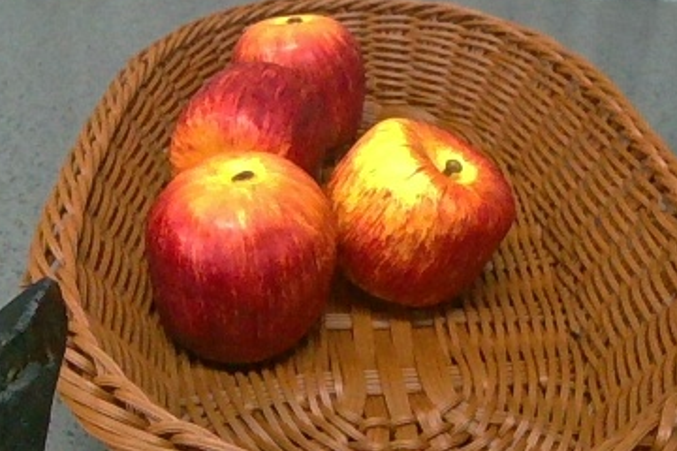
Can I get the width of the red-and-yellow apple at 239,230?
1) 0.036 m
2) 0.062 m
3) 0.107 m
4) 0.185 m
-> 2)
